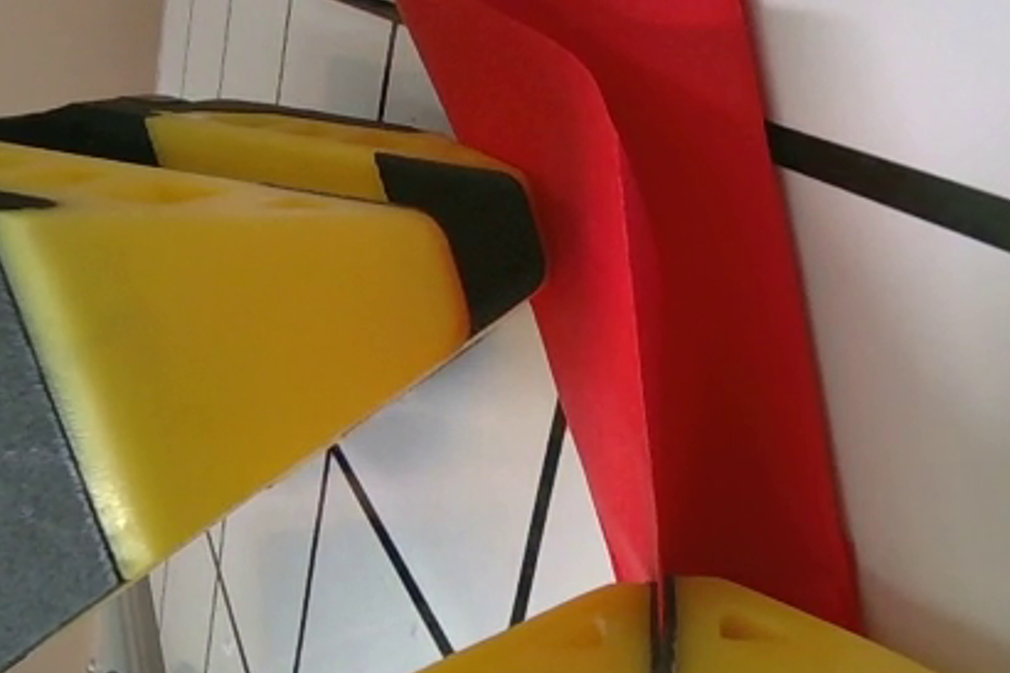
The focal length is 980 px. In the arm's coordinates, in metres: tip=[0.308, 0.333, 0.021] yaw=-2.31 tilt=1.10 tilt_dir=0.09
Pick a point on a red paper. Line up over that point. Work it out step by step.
Red paper: at (671, 168)
Where the gripper would land: (767, 622)
Gap right in the image ≈ -0.006 m
Gap up in the image ≈ 0.049 m
Image right, in the arm's axes = (cos(yaw), sin(yaw)) = (cos(-2.31), sin(-2.31)) = (-0.674, -0.739)
Image up, in the arm's axes = (-sin(yaw), cos(yaw)) = (0.739, -0.674)
Move = gap right * image right + gap up * image up = -0.006 * (-0.674, -0.739) + 0.049 * (0.739, -0.674) = (0.040, -0.029) m
New position = tip + move = (0.308, 0.333) + (0.040, -0.029) = (0.348, 0.304) m
Length of the move = sqrt(0.040^2 + (-0.029)^2) = 0.049 m
Lined up before the move (within 0.02 m)? 0.049 >= 0.02, so no
